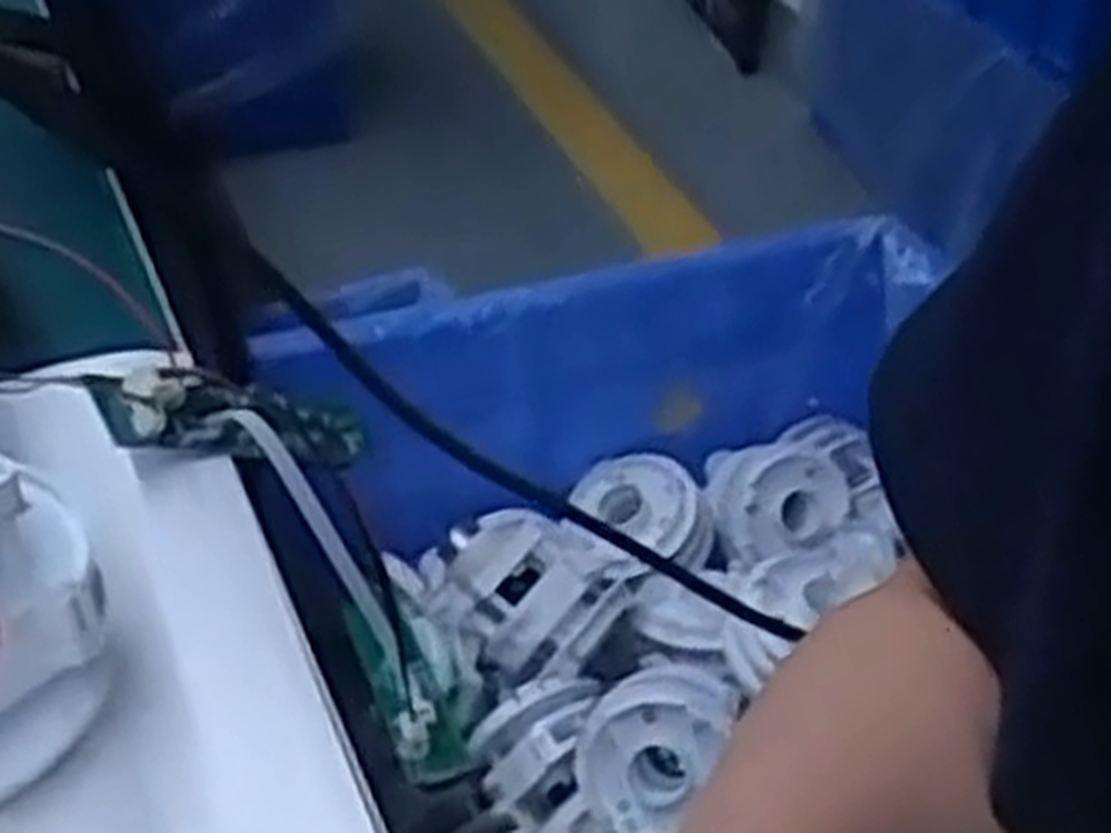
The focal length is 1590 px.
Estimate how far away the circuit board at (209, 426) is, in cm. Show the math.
Edge pixels: (93, 400), (359, 428)
Real size ~ 6.5 cm
Apparent size = sqrt((359 - 93)**2 + (428 - 400)**2) = 267 px
Depth = focal length * real size / apparent size = 1590 * 6.5 / 267 = 38.7 cm
